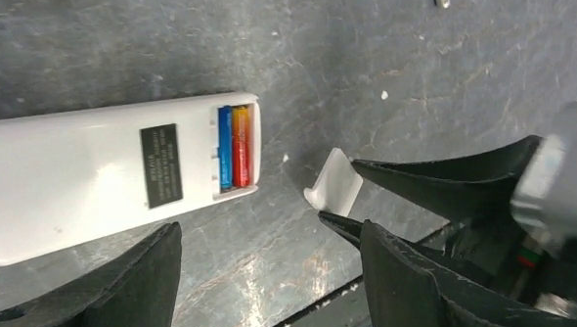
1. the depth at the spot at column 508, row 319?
6.8cm
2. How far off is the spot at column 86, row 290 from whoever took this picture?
8.6cm
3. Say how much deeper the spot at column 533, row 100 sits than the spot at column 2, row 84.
35.3cm
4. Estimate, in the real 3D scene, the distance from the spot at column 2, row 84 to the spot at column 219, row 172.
9.8cm
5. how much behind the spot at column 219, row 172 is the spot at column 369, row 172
5.0cm
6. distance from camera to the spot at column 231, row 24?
21.1cm
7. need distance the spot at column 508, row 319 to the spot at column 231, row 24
18.2cm
